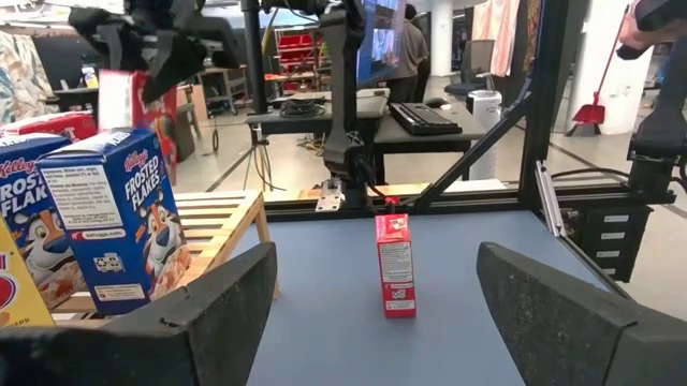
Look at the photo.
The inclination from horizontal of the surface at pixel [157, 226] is 89°.
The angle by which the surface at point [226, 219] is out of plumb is 88°.
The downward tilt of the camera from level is 24°.
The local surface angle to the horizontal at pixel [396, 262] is 89°.
